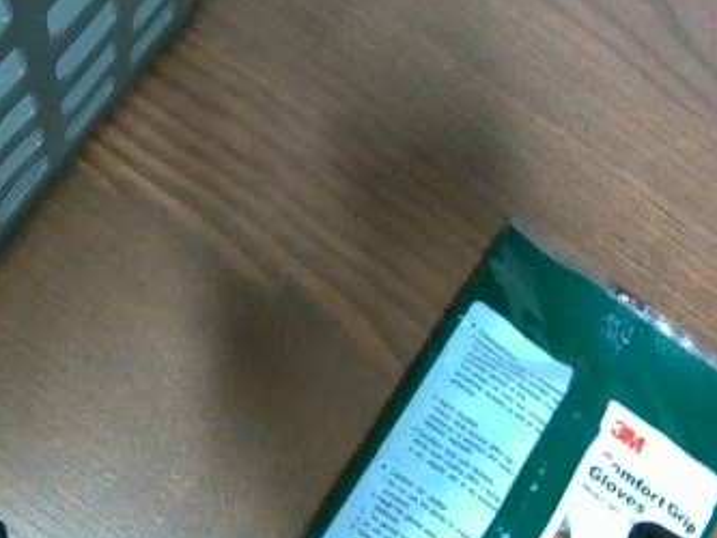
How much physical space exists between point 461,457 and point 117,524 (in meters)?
0.131

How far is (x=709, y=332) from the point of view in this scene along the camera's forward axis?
1.066 ft

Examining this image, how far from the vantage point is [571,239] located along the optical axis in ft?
1.054

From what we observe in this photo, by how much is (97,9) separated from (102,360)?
0.429 feet

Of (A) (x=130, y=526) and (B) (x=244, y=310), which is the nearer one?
(A) (x=130, y=526)

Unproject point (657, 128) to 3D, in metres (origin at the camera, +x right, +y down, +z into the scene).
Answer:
(0.143, -0.067, 0.350)

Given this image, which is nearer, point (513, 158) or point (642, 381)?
point (642, 381)

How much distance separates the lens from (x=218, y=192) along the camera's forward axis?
0.288 meters

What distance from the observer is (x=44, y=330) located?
257mm

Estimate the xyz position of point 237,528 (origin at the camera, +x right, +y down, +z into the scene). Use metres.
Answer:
(-0.045, 0.097, 0.253)

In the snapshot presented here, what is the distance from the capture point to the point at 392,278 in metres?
0.296

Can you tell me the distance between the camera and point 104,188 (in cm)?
27.8

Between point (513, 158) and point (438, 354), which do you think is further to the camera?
point (513, 158)

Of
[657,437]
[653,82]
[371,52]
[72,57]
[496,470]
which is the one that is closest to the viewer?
[72,57]

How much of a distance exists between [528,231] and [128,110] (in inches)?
7.07

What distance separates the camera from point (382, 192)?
0.306 meters

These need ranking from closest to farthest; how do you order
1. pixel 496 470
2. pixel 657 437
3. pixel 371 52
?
pixel 496 470
pixel 657 437
pixel 371 52

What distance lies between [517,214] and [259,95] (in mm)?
125

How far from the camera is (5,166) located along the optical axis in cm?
19.2

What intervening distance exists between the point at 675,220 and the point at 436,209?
117mm

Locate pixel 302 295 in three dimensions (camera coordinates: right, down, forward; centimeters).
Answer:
(-2.3, 1.1, 28.4)

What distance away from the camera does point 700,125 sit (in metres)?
0.356

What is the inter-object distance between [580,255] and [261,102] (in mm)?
156
